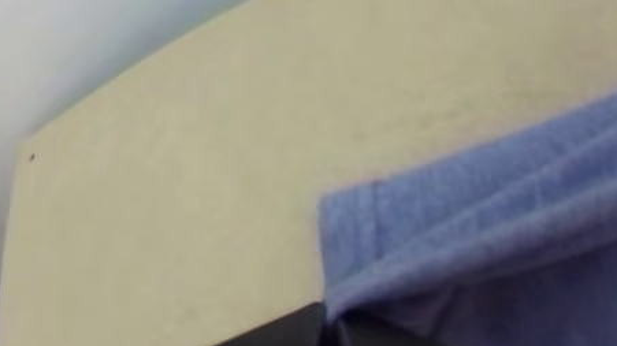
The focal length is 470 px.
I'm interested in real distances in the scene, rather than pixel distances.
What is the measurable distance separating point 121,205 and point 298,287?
5.11 inches

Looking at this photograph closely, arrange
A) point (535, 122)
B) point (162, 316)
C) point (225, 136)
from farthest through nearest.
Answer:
1. point (225, 136)
2. point (162, 316)
3. point (535, 122)

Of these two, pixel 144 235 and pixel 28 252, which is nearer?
pixel 144 235

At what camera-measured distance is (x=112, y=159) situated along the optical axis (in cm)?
28.1

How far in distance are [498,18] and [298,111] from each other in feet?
0.349

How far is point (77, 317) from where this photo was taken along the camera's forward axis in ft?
0.773

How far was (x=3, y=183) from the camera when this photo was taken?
408 mm

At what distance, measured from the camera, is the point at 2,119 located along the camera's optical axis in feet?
1.138

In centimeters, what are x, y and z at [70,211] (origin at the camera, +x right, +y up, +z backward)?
(-15.6, -2.4, -28.1)

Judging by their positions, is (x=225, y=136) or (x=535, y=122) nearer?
(x=535, y=122)

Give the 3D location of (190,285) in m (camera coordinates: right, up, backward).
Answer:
(-0.055, -0.051, -0.210)

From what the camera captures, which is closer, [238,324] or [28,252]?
[238,324]

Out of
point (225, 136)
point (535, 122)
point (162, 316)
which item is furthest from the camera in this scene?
point (225, 136)

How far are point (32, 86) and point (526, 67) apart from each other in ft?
1.147

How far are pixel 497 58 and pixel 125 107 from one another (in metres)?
0.234

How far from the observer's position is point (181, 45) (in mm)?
304

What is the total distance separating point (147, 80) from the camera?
304 millimetres

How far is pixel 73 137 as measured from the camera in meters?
0.318

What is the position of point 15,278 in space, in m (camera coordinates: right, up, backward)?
(-0.208, -0.072, -0.282)

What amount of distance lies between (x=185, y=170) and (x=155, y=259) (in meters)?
0.050

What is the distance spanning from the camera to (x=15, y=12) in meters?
0.276

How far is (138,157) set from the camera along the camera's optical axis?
26.9cm

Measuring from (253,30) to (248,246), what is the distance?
0.137 m
